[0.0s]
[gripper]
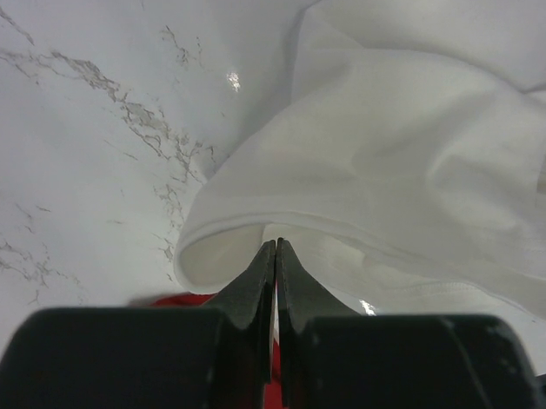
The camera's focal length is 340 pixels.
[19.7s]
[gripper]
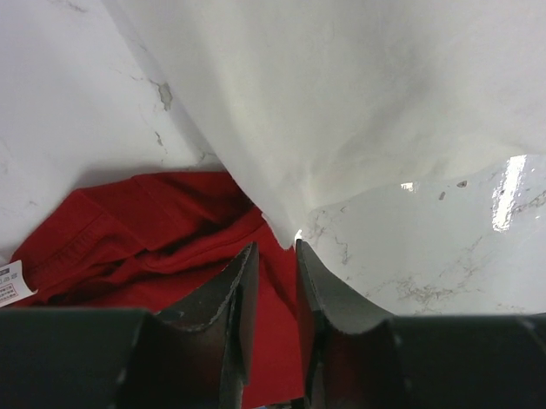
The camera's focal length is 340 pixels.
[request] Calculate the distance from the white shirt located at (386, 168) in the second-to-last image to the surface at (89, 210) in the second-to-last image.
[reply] 18.6 centimeters
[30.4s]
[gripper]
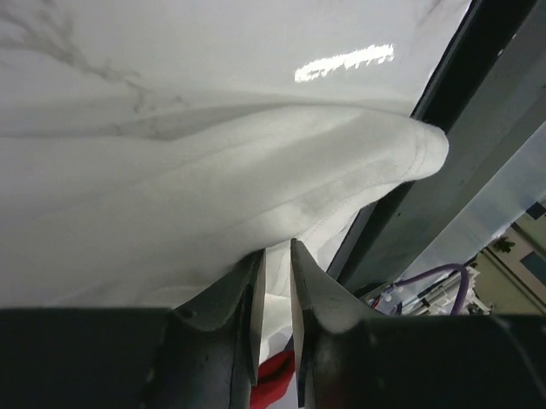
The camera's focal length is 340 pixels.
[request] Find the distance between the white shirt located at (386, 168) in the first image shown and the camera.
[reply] 18.9 centimeters
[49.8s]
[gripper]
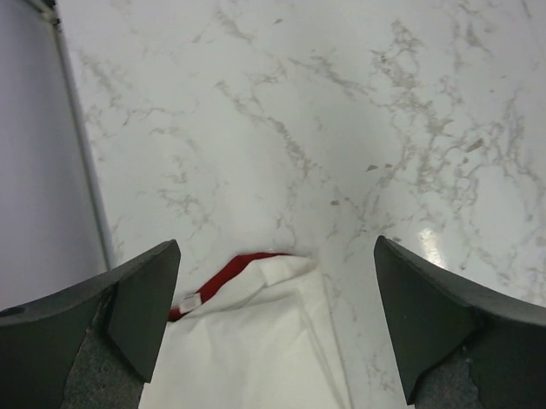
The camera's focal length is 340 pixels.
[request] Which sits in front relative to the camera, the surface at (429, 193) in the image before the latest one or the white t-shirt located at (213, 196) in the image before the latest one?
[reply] The white t-shirt located at (213, 196) in the image before the latest one
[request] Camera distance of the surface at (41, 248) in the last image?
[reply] 39.1 centimeters
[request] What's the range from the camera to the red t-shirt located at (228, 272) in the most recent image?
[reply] 41.6 centimeters
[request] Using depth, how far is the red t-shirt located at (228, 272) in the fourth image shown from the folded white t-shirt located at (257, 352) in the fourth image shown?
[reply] 10.4 centimeters
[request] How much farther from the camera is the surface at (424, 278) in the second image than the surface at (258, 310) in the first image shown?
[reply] 16.1 centimeters
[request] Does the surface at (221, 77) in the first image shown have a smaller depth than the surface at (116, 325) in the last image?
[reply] No
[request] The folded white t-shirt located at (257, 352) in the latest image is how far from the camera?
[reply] 34.9 centimeters
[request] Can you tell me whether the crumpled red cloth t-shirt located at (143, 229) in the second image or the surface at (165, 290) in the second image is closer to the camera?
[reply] The crumpled red cloth t-shirt located at (143, 229) in the second image
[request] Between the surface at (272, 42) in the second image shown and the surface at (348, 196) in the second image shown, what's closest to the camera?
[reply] The surface at (272, 42) in the second image shown
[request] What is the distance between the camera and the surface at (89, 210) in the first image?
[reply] 22.1 centimeters
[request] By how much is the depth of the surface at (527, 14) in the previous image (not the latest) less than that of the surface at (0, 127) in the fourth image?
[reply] 26.5 centimeters
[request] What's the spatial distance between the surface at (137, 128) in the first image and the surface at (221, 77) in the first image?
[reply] 5.7 centimeters
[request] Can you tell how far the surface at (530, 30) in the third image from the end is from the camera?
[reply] 13.1 centimeters
